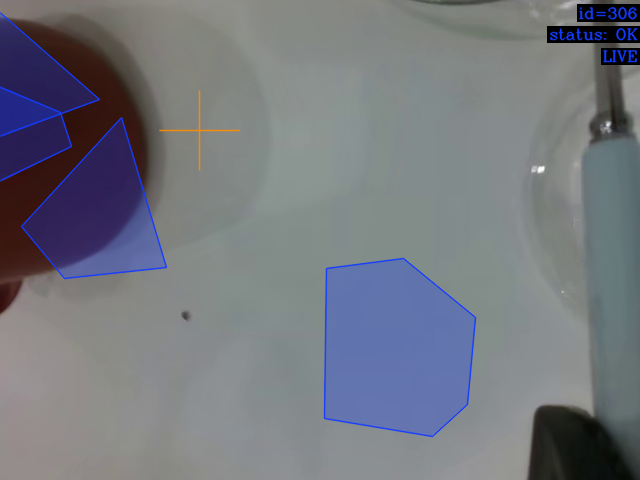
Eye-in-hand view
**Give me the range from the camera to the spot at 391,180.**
The spot at 391,180 appears at a camera distance of 24 cm.

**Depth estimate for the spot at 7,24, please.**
The distance from the camera to the spot at 7,24 is 26 cm.

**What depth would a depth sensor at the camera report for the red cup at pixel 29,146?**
The red cup at pixel 29,146 appears at a camera distance of 24 cm.

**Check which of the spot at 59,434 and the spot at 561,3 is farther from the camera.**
Depth comparison of the spot at 59,434 and the spot at 561,3: the farther is the spot at 59,434.

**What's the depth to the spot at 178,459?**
From where the picture was taken, the spot at 178,459 is about 32 cm away.

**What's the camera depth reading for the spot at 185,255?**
In camera coordinates, the spot at 185,255 has a depth of 29 cm.

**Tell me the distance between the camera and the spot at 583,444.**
From where the picture was taken, the spot at 583,444 is about 11 cm away.

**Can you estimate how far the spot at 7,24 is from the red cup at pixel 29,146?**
Measured point to point, the red cup at pixel 29,146 and the spot at 7,24 are 6 cm apart.

